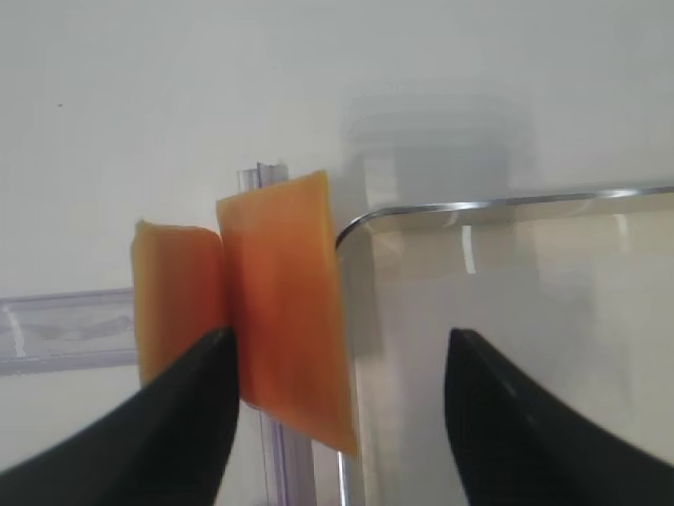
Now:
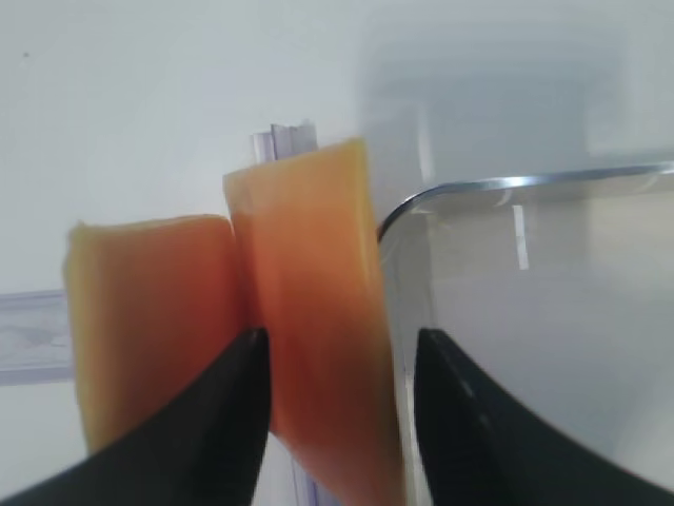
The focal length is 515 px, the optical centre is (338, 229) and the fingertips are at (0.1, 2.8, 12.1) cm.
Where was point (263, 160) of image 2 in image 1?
[247, 189]
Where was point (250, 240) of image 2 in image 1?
[236, 250]
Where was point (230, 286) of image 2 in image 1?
[219, 286]
